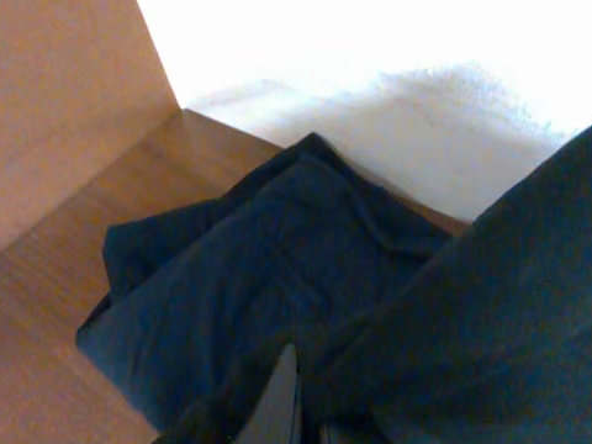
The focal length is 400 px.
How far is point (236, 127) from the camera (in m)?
0.510
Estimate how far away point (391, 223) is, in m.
0.363
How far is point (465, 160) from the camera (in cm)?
33.8
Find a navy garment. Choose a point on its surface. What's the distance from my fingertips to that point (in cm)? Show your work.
Where the fingertips would meet: pixel (312, 364), depth ≈ 9.5 cm
Navy garment: pixel (287, 253), depth ≈ 34.3 cm
Ahead = object depth − fingertip depth = 34.3 − 9.5 = 24.8 cm
Right of the fingertips ≈ -2.3 cm
Down from the fingertips ≈ -0.8 cm
Distance = √(ahead² + right² + down²) = √(24.8² + (-2.3)² + (-0.8)²) = 24.9 cm
